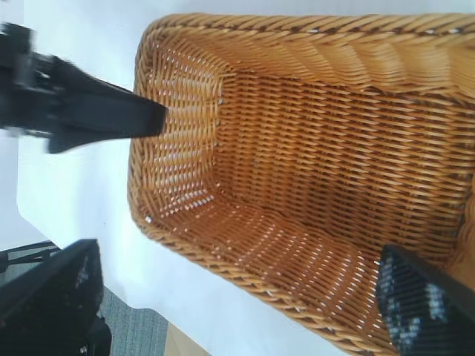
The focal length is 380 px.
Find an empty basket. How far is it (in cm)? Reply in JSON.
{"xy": [334, 148], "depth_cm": 30.4}
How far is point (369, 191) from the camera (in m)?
0.29
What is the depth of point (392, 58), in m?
0.22
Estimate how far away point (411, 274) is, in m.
0.10
